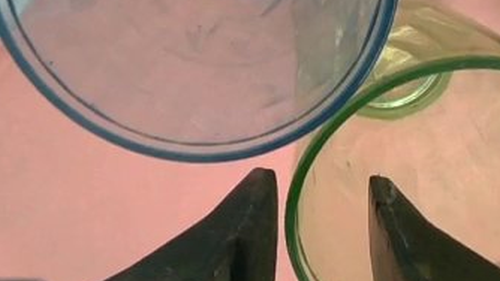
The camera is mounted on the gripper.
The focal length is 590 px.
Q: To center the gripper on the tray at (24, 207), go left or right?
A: Left.
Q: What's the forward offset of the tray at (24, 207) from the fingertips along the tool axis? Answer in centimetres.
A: 6.8 centimeters.
